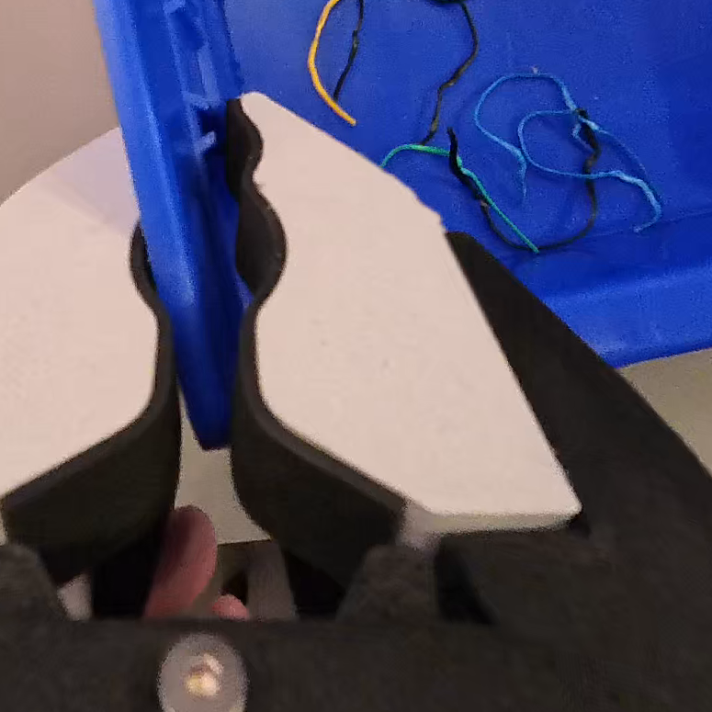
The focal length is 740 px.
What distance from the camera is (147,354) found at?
3.03 inches

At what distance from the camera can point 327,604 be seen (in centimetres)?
20.3

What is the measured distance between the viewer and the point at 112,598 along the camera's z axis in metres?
0.179

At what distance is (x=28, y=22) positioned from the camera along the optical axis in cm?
17.7

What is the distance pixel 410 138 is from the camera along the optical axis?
184mm

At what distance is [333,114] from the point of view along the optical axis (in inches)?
7.14

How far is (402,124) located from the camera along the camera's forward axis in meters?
0.183

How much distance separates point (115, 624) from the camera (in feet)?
0.184
